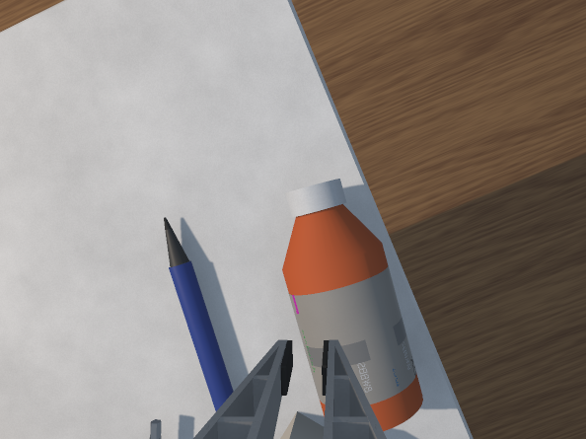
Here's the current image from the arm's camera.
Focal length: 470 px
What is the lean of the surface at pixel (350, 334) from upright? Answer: 87°
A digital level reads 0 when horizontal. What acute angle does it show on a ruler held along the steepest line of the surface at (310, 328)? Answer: 42°
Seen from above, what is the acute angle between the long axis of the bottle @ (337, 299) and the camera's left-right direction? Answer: 74°
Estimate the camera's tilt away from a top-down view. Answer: 9°
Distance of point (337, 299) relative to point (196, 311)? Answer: 96 millimeters
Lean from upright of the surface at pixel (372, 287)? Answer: 51°
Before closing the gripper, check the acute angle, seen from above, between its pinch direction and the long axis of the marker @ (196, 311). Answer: 74°
